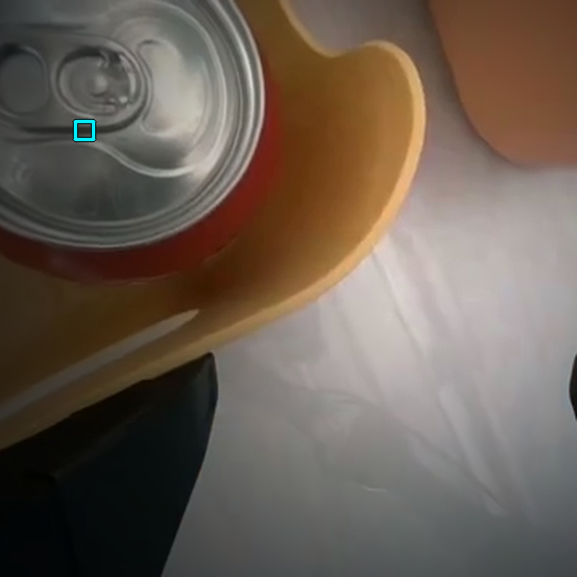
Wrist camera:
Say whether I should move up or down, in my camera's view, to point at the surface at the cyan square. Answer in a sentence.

In the gripper's camera frame, the direction toward the surface at the cyan square is up.

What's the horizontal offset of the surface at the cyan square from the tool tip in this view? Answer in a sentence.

I need to move sideways to line up with the surface at the cyan square, and the move is 60 mm to the left.

